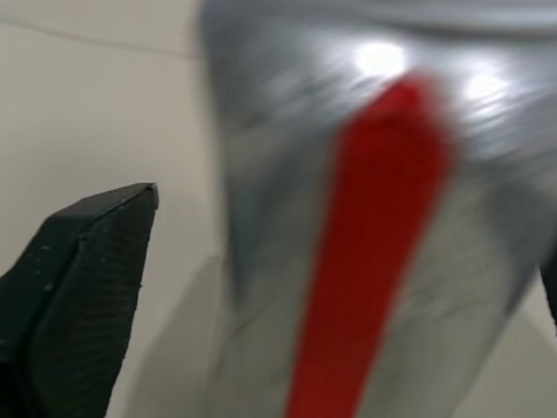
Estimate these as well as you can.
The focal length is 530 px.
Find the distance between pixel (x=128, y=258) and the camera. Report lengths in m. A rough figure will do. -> 0.09 m
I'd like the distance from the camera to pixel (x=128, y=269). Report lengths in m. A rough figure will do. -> 0.09 m
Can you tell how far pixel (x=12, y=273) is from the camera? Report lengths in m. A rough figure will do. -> 0.07 m
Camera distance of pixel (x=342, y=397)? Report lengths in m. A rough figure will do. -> 0.07 m
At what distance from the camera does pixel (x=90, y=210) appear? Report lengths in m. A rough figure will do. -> 0.08 m
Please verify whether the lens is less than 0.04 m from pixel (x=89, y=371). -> Nope
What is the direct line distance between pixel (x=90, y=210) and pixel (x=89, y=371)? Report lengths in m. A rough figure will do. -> 0.02 m
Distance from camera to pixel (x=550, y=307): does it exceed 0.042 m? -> Yep
